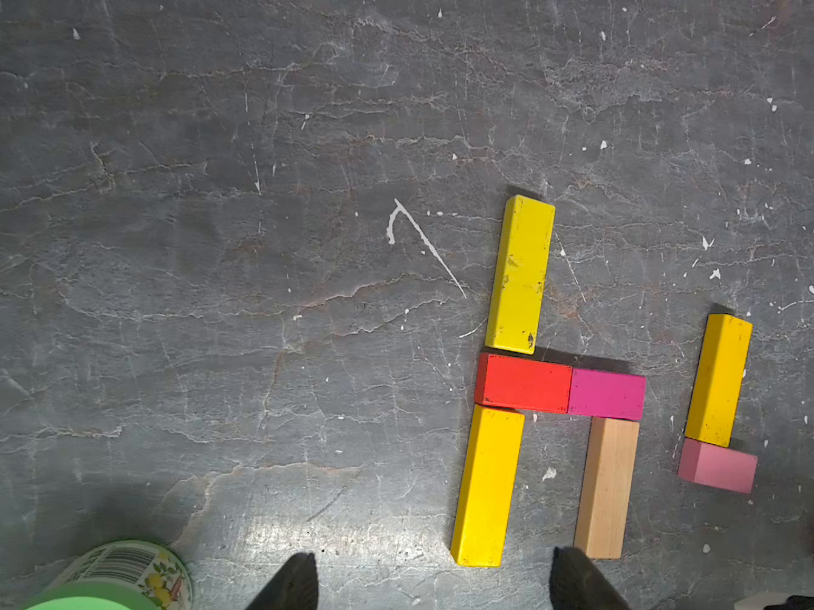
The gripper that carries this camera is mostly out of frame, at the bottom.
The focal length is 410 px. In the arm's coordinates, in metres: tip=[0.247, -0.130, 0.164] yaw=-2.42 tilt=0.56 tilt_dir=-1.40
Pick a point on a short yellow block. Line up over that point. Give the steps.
Short yellow block: at (730, 332)
Going straight down, the gripper lands at: (355, 444)
Gap right in the picture ≈ 0.273 m
Gap up in the picture ≈ 0.062 m
Picture right, in the arm's axes = (cos(yaw), sin(yaw)) = (cos(-2.42), sin(-2.42)) = (-0.751, -0.661)
Picture up, in the arm's axes = (-sin(yaw), cos(yaw)) = (0.661, -0.751)
Move = gap right × picture right + gap up × picture up = 0.273 × (-0.751, -0.661) + 0.062 × (0.661, -0.751) = (-0.164, -0.227) m
New position = tip + move = (0.247, -0.130) + (-0.164, -0.227) = (0.083, -0.357) m
Distance to move = √((-0.164)² + (-0.227)²) = 0.280 m
Already lined up (within 0.02 m)? 0.280 ≥ 0.02, so no
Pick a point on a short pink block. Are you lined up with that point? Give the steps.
Short pink block: at (714, 466)
Going straight down, the gripper lands at: (355, 444)
Gap right in the picture ≈ 0.258 m
Gap up in the picture ≈ -0.030 m
Picture right, in the arm's axes = (cos(yaw), sin(yaw)) = (cos(-2.42), sin(-2.42)) = (-0.751, -0.661)
Picture up, in the arm's axes = (-sin(yaw), cos(yaw)) = (0.661, -0.751)
Move = gap right × picture right + gap up × picture up = 0.258 × (-0.751, -0.661) + (-0.030) × (0.661, -0.751) = (-0.214, -0.148) m
New position = tip + move = (0.247, -0.130) + (-0.214, -0.148) = (0.033, -0.278) m
Distance to move = √((-0.214)² + (-0.148)²) = 0.260 m
Lined up (within 0.02 m)? 0.260 ≥ 0.02, so no
